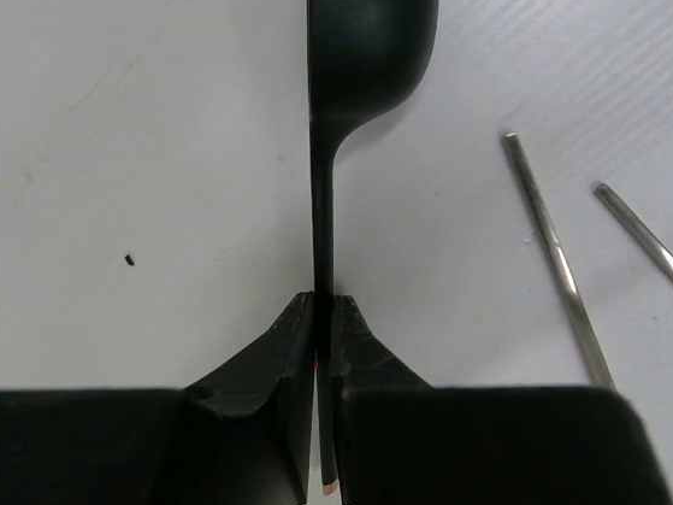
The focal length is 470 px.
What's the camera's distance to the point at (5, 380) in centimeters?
Roughly 21 cm

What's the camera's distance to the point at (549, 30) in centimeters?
Roughly 11 cm

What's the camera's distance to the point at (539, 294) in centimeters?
Roughly 14 cm

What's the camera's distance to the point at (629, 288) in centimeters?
Roughly 13 cm

